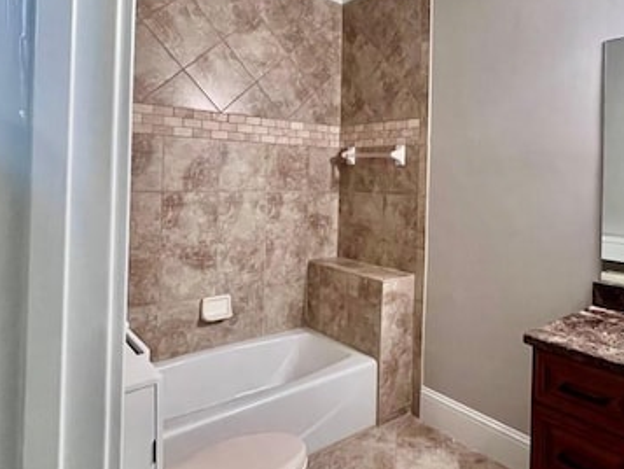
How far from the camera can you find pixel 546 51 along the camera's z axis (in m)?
1.82

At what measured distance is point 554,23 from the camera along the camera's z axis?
5.81 ft

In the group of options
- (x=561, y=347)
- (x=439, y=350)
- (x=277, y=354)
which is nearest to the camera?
(x=561, y=347)

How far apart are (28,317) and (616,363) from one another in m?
1.36

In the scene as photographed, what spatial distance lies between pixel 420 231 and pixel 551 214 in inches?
30.2

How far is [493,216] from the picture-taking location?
210 centimetres

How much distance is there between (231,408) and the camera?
2.18m

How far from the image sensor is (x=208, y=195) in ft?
8.79

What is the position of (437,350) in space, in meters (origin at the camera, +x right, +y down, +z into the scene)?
(0.67, 0.59, 2.46)

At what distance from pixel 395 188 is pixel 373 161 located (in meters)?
0.25

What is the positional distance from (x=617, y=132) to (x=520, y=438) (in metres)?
1.39

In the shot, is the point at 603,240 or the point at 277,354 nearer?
the point at 603,240

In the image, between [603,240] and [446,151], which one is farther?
[446,151]

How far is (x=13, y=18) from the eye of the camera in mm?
324

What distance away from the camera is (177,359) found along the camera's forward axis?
267 centimetres

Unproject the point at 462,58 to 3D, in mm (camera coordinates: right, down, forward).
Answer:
(762, -888, 2186)

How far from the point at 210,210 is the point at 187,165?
0.27 m

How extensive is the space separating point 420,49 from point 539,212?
112cm

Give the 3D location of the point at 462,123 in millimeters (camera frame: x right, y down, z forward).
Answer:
(761, -559, 2216)

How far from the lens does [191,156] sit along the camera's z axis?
2.61m

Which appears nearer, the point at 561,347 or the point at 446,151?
the point at 561,347

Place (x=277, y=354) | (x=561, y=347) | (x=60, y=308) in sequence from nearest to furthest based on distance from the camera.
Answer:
(x=60, y=308), (x=561, y=347), (x=277, y=354)

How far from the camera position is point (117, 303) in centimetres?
39
